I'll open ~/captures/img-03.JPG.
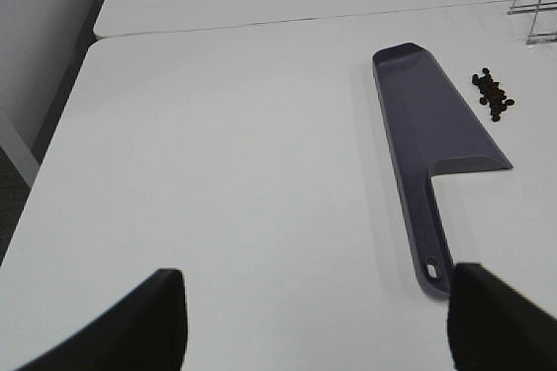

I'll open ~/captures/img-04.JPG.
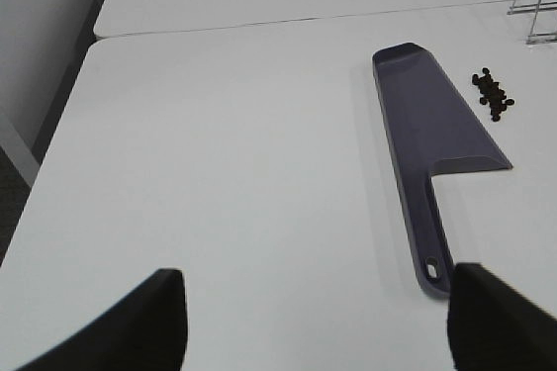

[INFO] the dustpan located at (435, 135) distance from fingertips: 16.1 inches
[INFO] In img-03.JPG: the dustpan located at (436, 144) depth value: 19.5 inches
